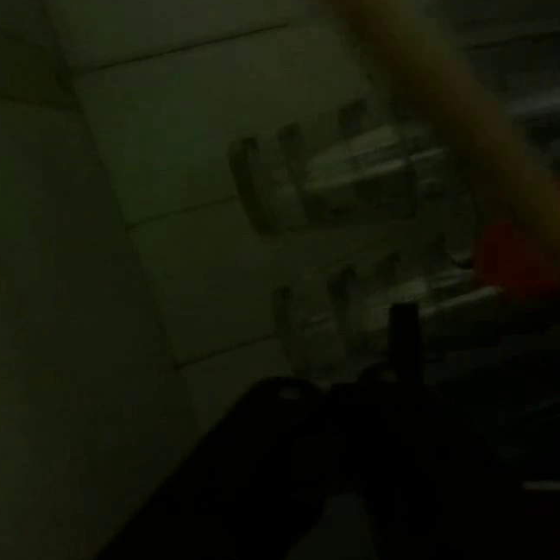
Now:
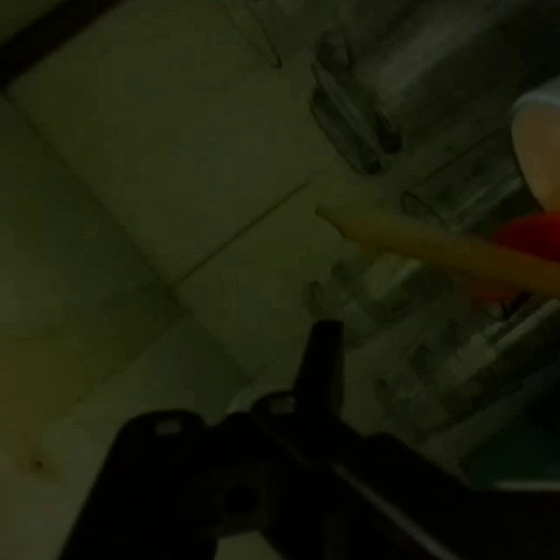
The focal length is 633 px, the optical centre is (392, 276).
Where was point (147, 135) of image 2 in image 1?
out of view
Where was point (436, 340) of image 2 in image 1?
[369, 268]
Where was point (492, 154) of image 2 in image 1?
[537, 56]
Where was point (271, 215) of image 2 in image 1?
[232, 40]
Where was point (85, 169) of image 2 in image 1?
out of view
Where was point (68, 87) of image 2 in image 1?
out of view
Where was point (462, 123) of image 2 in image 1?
out of view
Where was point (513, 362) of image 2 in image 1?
[447, 328]
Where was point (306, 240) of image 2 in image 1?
[263, 90]
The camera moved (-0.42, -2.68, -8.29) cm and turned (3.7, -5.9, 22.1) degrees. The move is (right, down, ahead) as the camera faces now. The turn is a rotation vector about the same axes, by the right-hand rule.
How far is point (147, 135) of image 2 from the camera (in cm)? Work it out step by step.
In image 1: out of view, so can't triangulate
Depth ≈ 42.1 cm
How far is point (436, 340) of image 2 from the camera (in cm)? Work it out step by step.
In image 1: (369, 268)
Lens distortion: small
With the camera's turn undone = (369, 268) rotated by (-3.7, 5.9, -22.1) degrees = (439, 305)
Shift in y = 305 - 340 = -35 px
Pixels from centre = 305 - 276 = 29 px
Depth = (focal length · move down - pixels from centre · move ahead) / shift = (633 · (-2.68) - 29 · (-8.29)) / (-35) = (-1696.44 - (-240.41)) / (-35) = -1456.03 / (-35) = 41.6 cm
